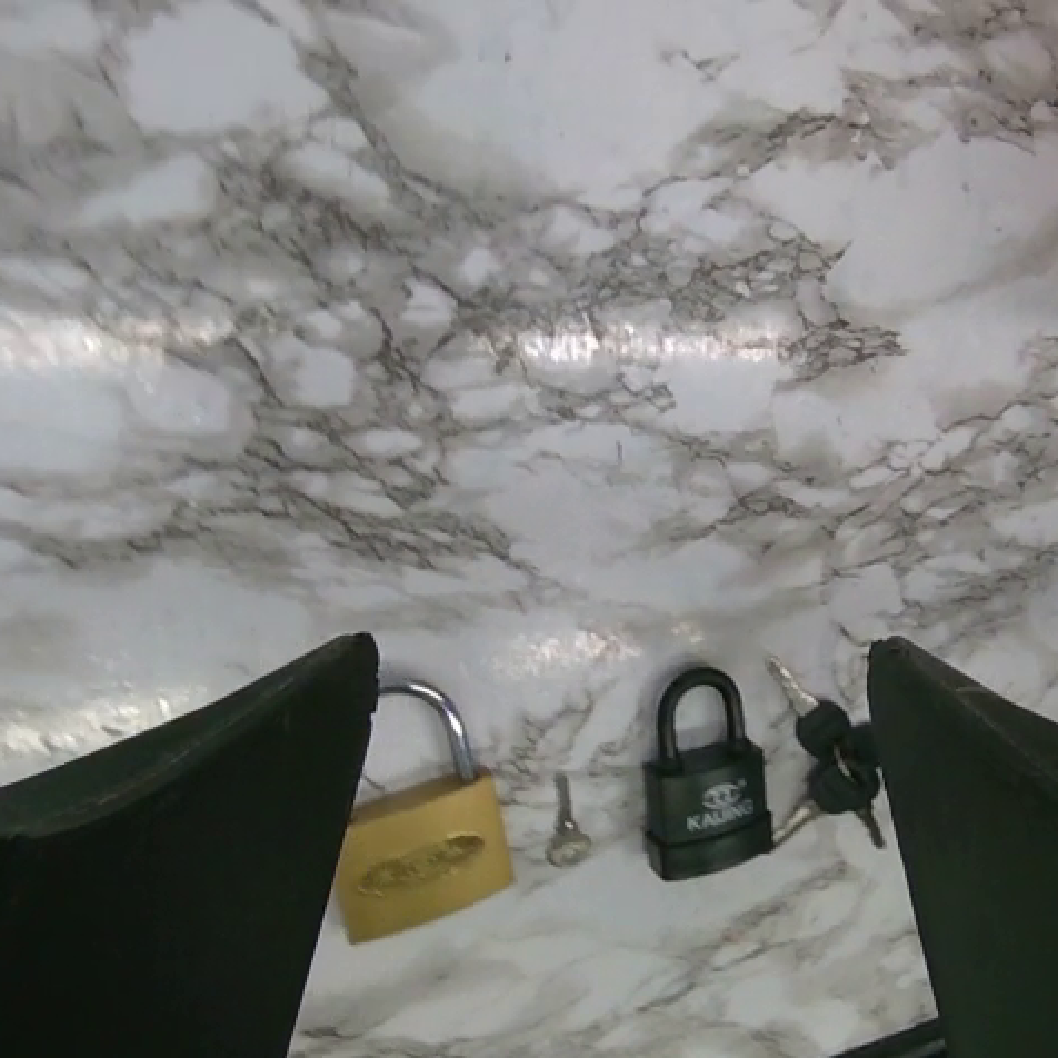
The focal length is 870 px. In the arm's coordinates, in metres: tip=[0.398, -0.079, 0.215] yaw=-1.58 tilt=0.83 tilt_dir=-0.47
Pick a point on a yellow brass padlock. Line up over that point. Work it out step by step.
Yellow brass padlock: at (425, 850)
Where the gripper would land: (407, 522)
Error right in the picture ≈ -0.001 m
Error up in the picture ≈ -0.125 m
Picture right, in the arm's axes = (cos(yaw), sin(yaw)) = (cos(-1.58), sin(-1.58)) = (-0.009, -1.000)
Picture up, in the arm's axes = (-sin(yaw), cos(yaw)) = (1.000, -0.009)
Move = error right × picture right + error up × picture up = -0.001 × (-0.009, -1.000) + (-0.125) × (1.000, -0.009) = (-0.125, 0.002) m
Goal = tip + move = (0.398, -0.079) + (-0.125, 0.002) = (0.273, -0.077) m
Distance to move = √((-0.125)² + 0.002²) = 0.125 m
Lined up before moving (within 0.02 m)? 0.125 ≥ 0.02, so no
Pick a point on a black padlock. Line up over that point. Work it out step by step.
Black padlock: at (707, 812)
Where the gripper would land: (407, 522)
Error right in the picture ≈ 0.117 m
Error up in the picture ≈ -0.130 m
Picture right, in the arm's axes = (cos(yaw), sin(yaw)) = (cos(-1.58), sin(-1.58)) = (-0.009, -1.000)
Picture up, in the arm's axes = (-sin(yaw), cos(yaw)) = (1.000, -0.009)
Move = error right × picture right + error up × picture up = 0.117 × (-0.009, -1.000) + (-0.130) × (1.000, -0.009) = (-0.131, -0.116) m
Goal = tip + move = (0.398, -0.079) + (-0.131, -0.116) = (0.267, -0.195) m
Distance to move = √((-0.131)² + (-0.116)²) = 0.175 m
Lined up before moving (within 0.02 m)? 0.175 ≥ 0.02, so no
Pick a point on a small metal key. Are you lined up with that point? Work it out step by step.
Small metal key: at (570, 845)
Where the gripper would land: (407, 522)
Error right in the picture ≈ 0.064 m
Error up in the picture ≈ -0.146 m
Picture right, in the arm's axes = (cos(yaw), sin(yaw)) = (cos(-1.58), sin(-1.58)) = (-0.009, -1.000)
Picture up, in the arm's axes = (-sin(yaw), cos(yaw)) = (1.000, -0.009)
Move = error right × picture right + error up × picture up = 0.064 × (-0.009, -1.000) + (-0.146) × (1.000, -0.009) = (-0.147, -0.063) m
Goal = tip + move = (0.398, -0.079) + (-0.147, -0.063) = (0.251, -0.142) m
Distance to move = √((-0.147)² + (-0.063)²) = 0.160 m
Lined up (within 0.02 m)? 0.160 ≥ 0.02, so no
